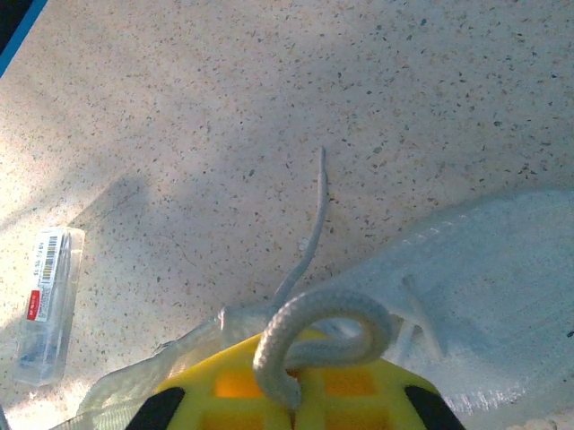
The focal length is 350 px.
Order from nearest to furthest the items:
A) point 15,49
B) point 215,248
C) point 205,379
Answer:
point 205,379
point 215,248
point 15,49

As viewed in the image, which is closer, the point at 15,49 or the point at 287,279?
the point at 287,279

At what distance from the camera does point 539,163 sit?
0.562ft

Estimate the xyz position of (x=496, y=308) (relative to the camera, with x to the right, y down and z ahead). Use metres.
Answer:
(0.100, 0.043, 0.167)

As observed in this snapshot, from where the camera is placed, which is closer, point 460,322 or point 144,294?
point 460,322

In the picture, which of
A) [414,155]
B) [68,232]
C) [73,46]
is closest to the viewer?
[414,155]

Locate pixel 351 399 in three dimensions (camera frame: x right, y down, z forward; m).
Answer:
(0.011, 0.031, 0.061)

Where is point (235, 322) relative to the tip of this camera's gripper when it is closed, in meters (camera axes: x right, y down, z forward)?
(-0.035, 0.031, 0.131)

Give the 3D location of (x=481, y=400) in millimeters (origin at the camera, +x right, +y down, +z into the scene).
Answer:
(90, 85, 162)

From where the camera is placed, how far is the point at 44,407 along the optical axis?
0.929 feet

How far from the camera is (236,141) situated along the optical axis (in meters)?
0.254

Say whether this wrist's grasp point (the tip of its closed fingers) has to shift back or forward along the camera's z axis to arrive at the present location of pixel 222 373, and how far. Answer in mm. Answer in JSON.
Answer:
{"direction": "back", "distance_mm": 22}

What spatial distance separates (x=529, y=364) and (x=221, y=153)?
0.220 metres

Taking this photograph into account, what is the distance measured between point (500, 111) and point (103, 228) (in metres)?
0.298

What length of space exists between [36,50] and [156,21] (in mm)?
193

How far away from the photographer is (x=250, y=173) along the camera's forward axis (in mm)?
243

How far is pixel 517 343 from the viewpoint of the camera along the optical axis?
16.1 cm

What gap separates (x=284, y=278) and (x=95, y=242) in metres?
0.182

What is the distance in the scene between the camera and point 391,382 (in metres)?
0.065

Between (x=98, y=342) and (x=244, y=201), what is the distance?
0.165 metres

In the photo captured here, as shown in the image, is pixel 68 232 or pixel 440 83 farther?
pixel 68 232

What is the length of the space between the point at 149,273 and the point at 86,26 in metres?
0.293

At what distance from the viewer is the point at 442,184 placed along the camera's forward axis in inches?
7.43

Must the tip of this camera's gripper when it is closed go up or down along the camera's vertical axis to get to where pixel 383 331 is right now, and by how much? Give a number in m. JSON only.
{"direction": "up", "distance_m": 0.016}

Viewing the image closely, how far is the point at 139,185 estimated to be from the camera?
288 millimetres

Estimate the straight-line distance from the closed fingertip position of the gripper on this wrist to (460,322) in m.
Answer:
0.116

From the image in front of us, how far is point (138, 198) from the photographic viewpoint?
0.285 m
